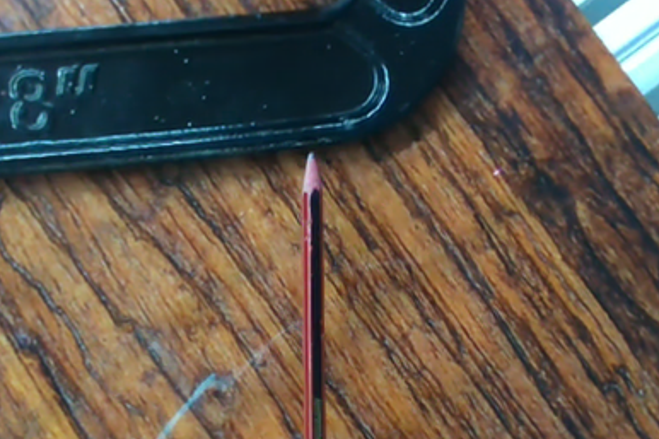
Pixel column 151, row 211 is 0 millimetres above the work surface.
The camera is 273 millimetres above the work surface.
